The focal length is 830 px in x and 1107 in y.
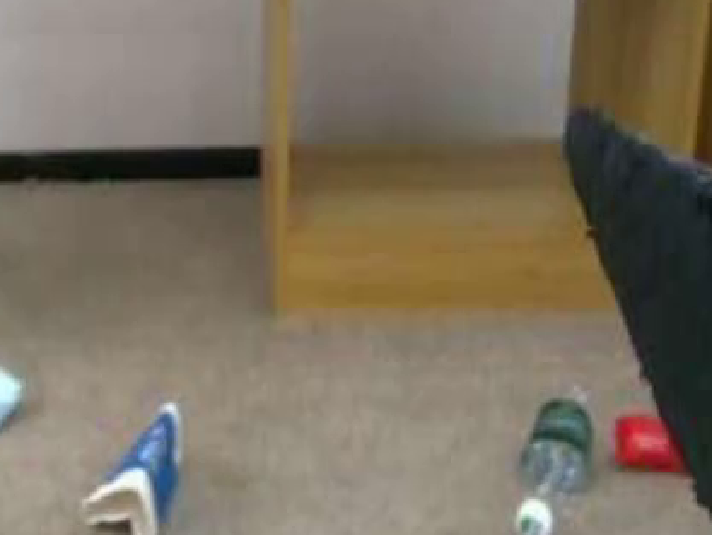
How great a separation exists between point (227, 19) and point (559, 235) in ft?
2.257

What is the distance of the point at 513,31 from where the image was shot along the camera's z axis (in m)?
1.631

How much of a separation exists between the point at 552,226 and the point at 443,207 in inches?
6.21

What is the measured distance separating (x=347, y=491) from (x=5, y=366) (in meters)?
0.471

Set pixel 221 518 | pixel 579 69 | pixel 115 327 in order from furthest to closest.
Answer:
pixel 579 69 → pixel 115 327 → pixel 221 518

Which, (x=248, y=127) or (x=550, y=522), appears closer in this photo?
(x=550, y=522)

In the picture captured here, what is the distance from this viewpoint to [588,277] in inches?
49.42

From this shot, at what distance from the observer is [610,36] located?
1398 mm

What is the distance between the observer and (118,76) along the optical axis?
1.537m

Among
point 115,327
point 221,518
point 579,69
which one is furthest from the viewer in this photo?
point 579,69

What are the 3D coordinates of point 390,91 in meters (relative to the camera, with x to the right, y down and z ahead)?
(0.062, -0.260, 1.622)

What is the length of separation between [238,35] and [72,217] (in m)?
0.417

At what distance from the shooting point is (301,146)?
1496 mm

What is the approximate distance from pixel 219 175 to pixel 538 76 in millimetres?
641

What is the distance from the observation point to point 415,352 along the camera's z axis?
1.127 m

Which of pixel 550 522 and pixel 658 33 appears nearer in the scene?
pixel 550 522

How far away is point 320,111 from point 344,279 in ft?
1.573

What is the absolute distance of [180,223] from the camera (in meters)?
1.428

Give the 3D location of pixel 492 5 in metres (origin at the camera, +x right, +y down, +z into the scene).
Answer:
(0.256, -0.380, 1.613)

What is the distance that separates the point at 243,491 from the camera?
2.901ft

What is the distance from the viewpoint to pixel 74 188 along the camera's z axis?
1.513 meters

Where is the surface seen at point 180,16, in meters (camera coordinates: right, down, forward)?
(-0.340, -0.364, 1.528)

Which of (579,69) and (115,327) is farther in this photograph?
(579,69)
